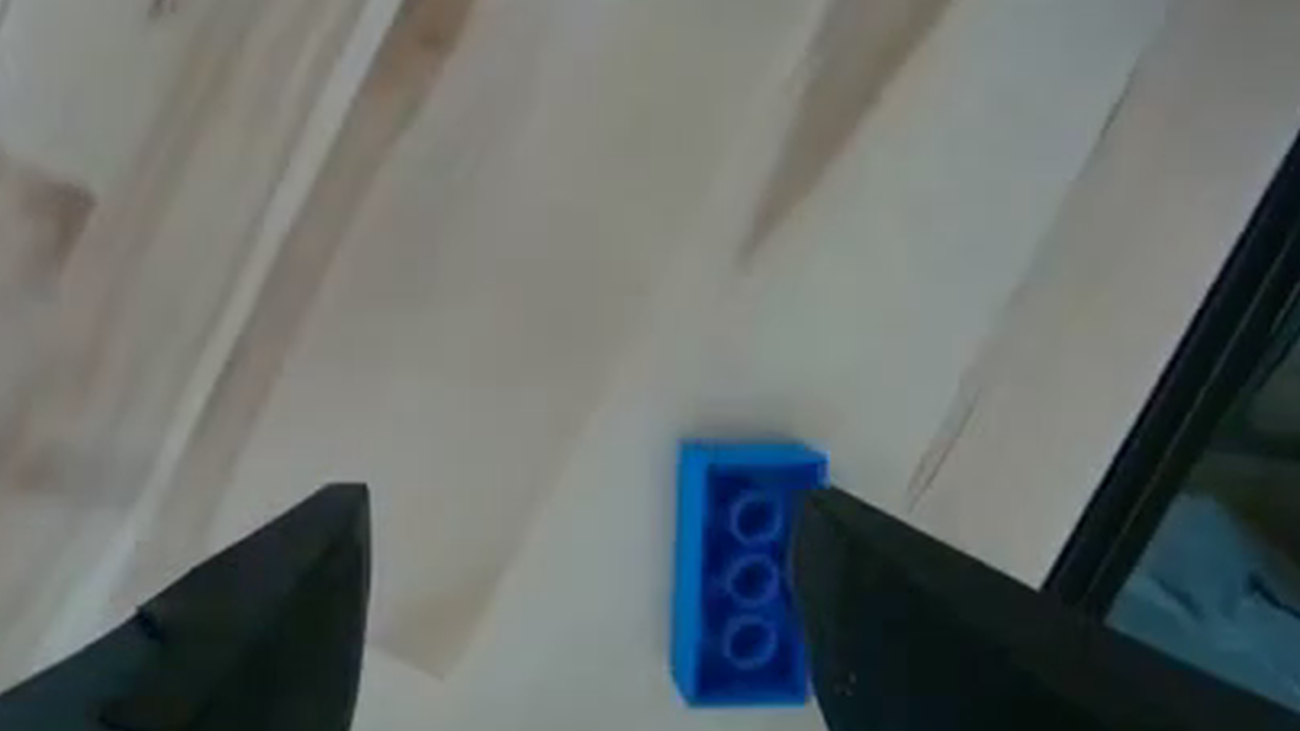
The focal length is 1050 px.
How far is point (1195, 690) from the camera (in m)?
0.067
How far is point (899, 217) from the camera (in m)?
0.280
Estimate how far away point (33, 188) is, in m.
0.249
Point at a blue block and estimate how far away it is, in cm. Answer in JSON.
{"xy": [741, 668], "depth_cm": 26.8}
